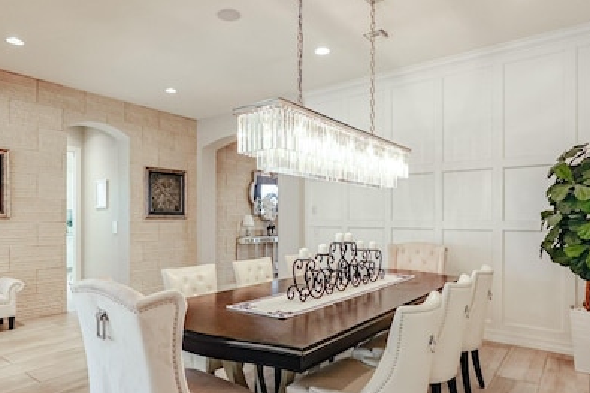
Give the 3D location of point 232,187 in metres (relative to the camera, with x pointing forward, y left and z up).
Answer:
(7.66, 1.21, 0.15)

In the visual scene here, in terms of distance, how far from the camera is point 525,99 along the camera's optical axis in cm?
404

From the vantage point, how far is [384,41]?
3.96 meters

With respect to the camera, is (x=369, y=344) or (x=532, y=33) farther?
(x=532, y=33)

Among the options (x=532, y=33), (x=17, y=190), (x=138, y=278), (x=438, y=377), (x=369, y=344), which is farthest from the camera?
(x=138, y=278)

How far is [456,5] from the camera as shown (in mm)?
3319

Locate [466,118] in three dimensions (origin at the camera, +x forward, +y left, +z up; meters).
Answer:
(4.35, -1.78, 0.79)

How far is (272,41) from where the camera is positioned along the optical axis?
3.88m

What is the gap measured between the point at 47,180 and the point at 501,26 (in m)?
5.22

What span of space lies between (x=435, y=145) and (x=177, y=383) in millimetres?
3879

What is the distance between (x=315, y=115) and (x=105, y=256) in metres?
5.03

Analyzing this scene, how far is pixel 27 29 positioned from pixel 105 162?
115 inches

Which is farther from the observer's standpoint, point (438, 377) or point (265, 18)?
point (265, 18)

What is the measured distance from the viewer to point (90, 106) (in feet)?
17.7

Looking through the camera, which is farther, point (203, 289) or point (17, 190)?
point (17, 190)

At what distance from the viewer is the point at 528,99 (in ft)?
13.2

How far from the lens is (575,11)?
3.49m

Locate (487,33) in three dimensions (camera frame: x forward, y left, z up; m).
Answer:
(3.86, -1.75, 1.47)

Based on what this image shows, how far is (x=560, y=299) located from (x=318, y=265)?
233cm

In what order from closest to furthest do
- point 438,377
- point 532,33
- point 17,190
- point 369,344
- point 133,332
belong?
1. point 133,332
2. point 438,377
3. point 369,344
4. point 532,33
5. point 17,190

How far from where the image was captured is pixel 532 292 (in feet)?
12.8

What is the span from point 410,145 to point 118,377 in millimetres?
4006

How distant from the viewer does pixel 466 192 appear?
431 centimetres
